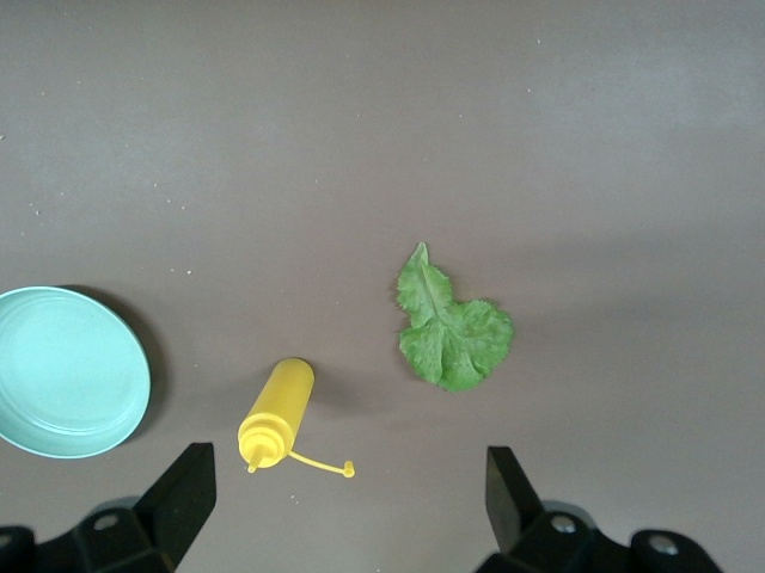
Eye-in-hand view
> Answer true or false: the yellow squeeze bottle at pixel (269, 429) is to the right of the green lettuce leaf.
false
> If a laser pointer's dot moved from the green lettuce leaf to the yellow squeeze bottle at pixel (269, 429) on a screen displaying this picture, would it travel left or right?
left
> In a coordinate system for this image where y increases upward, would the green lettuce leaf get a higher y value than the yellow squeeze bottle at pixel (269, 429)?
yes
